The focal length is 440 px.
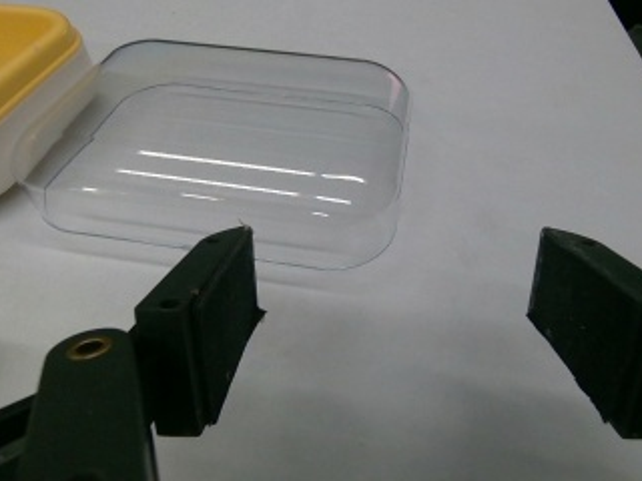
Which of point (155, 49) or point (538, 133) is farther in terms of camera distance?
point (155, 49)

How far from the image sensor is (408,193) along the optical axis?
16.4 cm

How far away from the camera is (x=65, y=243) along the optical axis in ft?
0.503

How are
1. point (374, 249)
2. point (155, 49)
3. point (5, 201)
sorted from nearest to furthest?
point (374, 249), point (5, 201), point (155, 49)

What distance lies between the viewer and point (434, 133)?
0.611ft

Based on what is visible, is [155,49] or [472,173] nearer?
[472,173]

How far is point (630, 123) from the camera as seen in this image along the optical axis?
7.41 inches

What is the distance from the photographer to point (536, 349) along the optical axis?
122mm

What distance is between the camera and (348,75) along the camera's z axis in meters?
0.216

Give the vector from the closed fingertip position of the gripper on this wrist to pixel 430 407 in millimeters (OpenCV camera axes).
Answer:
(11, 38, 2)

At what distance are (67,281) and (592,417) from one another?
0.159 metres

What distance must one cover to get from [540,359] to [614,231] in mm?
64

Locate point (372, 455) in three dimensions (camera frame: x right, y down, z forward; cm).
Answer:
(1.3, 5.3, 10.7)

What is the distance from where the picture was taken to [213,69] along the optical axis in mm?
222

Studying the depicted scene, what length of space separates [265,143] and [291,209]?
40 mm

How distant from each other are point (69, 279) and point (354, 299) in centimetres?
9.0

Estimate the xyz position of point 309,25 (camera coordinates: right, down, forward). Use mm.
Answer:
(-6, -125, 253)

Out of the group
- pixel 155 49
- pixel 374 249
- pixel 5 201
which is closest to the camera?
pixel 374 249

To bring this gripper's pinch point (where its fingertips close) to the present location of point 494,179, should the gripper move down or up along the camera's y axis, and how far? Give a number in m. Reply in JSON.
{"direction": "up", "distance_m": 0.031}

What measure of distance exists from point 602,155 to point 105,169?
0.665 ft

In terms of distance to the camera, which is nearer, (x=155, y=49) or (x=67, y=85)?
(x=67, y=85)

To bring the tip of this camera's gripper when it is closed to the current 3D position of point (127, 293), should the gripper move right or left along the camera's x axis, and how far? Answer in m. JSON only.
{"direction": "left", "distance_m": 0.078}

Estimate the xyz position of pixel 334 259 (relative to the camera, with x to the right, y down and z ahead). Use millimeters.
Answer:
(5, 6, 145)

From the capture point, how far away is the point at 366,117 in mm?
194

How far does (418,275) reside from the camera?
0.140 metres

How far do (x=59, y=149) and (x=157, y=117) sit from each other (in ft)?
0.133

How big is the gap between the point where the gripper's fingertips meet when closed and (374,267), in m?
0.032
